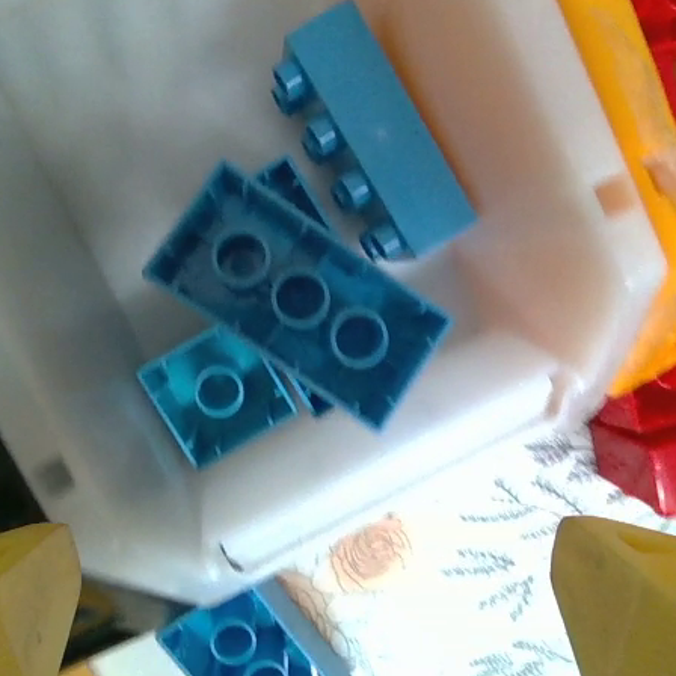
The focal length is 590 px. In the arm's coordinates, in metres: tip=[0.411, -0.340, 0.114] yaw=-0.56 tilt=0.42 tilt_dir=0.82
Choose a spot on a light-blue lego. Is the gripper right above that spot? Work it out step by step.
Light-blue lego: pixel (216, 391)
Going straight down, the gripper lands at: (295, 459)
Gap right in the picture ~ -0.021 m
Gap up in the picture ~ 0.016 m
Picture right, in the arm's axes = (cos(yaw), sin(yaw)) = (cos(-0.56), sin(-0.56)) = (0.847, -0.531)
Picture up, in the arm's axes = (-sin(yaw), cos(yaw)) = (0.531, 0.847)
Move = gap right * picture right + gap up * picture up = -0.021 * (0.847, -0.531) + 0.016 * (0.531, 0.847) = (-0.009, 0.025) m
Goal = tip + move = (0.411, -0.340) + (-0.009, 0.025) = (0.402, -0.315) m
Length of the move = sqrt((-0.009)**2 + 0.025**2) = 0.027 m
Lined up (within 0.02 m)? 0.027 >= 0.02, so no
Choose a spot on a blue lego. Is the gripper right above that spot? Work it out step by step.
Blue lego: pixel (334, 74)
Going straight down, the gripper lands at: (295, 459)
Gap right in the picture ~ 0.012 m
Gap up in the picture ~ 0.095 m
Picture right, in the arm's axes = (cos(yaw), sin(yaw)) = (cos(-0.56), sin(-0.56)) = (0.847, -0.531)
Picture up, in the arm's axes = (-sin(yaw), cos(yaw)) = (0.531, 0.847)
Move = gap right * picture right + gap up * picture up = 0.012 * (0.847, -0.531) + 0.095 * (0.531, 0.847) = (0.061, 0.074) m
Goal = tip + move = (0.411, -0.340) + (0.061, 0.074) = (0.472, -0.266) m
Length of the move = sqrt(0.061**2 + 0.074**2) = 0.096 m
Lined up (within 0.02 m)? 0.096 >= 0.02, so no
